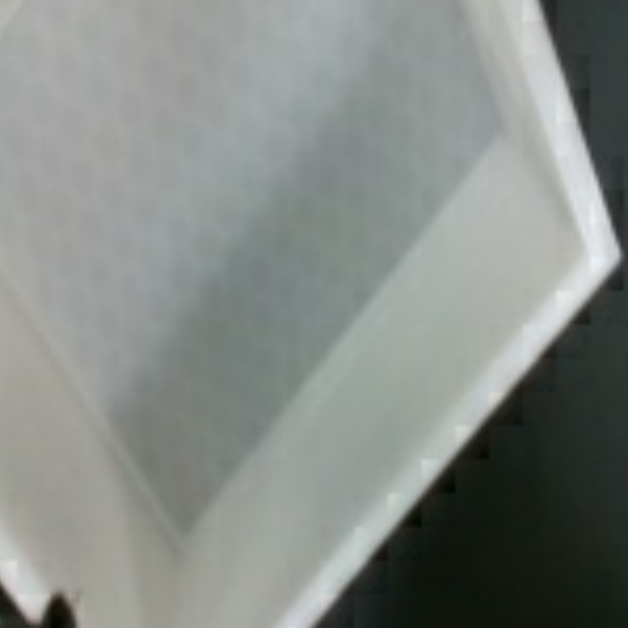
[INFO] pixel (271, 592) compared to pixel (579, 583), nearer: pixel (271, 592)
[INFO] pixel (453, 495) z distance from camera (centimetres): 18
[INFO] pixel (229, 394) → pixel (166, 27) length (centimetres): 5
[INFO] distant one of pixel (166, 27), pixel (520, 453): pixel (520, 453)
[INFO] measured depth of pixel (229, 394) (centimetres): 16
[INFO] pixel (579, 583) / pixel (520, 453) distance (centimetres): 3
